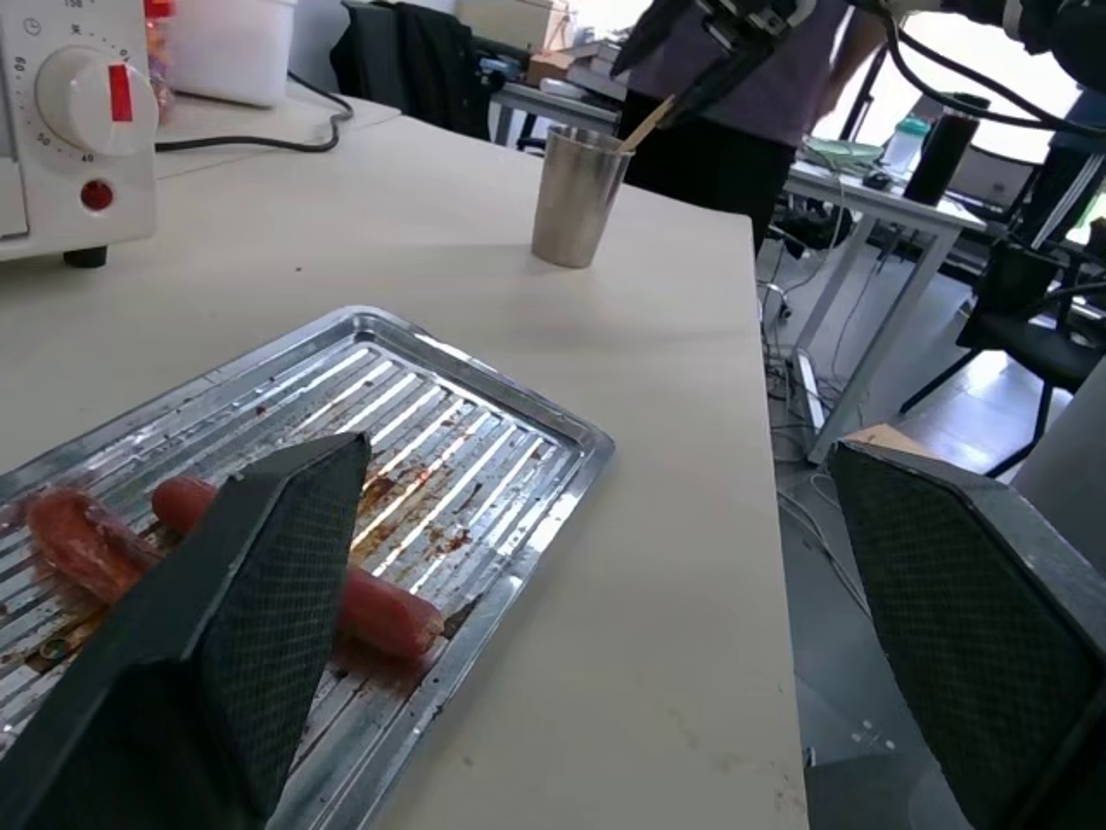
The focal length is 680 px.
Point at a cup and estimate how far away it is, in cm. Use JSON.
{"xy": [584, 165], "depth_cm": 44.7}
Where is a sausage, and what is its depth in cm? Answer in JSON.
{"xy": [82, 540], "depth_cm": 18.4}
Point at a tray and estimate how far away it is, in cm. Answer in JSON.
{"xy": [481, 467], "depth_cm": 27.0}
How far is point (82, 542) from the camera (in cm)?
18.3
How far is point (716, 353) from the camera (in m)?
0.42
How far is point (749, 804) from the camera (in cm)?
18.1
